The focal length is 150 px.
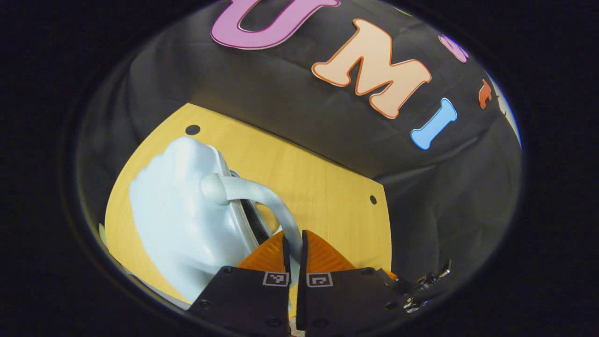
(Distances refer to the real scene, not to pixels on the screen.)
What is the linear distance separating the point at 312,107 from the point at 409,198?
907 millimetres

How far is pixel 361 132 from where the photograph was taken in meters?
0.50

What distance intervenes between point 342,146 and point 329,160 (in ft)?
0.41

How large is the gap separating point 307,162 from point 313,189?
0.445ft

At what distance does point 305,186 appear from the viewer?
21.17 inches

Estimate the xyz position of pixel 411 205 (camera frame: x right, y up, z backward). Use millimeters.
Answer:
(750, -256, -769)

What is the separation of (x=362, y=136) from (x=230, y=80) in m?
0.52

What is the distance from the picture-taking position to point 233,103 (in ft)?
1.50

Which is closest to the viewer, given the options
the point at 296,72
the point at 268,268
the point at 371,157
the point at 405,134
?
the point at 268,268

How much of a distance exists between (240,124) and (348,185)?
1.824ft

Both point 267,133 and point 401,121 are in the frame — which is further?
point 267,133

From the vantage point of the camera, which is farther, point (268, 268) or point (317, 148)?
point (317, 148)

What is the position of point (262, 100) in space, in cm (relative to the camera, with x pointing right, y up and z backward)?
(-12.1, 26.9, -43.9)

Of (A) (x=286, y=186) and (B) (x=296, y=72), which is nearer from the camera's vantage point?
(B) (x=296, y=72)

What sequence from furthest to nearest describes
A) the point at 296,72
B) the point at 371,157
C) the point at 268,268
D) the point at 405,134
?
the point at 371,157 > the point at 405,134 > the point at 296,72 > the point at 268,268

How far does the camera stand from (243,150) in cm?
50.0

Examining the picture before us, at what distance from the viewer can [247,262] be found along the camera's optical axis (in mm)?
81

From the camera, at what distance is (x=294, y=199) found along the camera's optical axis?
1.585 feet

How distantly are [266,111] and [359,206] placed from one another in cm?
57.3

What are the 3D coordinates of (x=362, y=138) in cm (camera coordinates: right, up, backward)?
(24.6, 14.5, -52.7)

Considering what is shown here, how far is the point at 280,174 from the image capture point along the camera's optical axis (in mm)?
518

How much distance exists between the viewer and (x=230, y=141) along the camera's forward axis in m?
0.49

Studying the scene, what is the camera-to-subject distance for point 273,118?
0.51m
